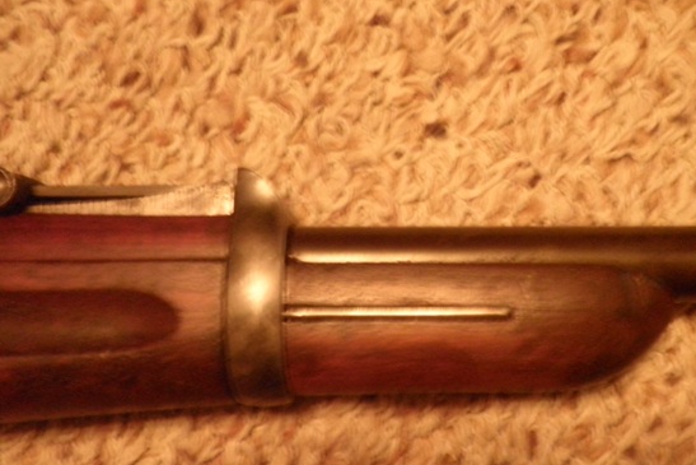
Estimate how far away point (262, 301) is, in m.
0.168
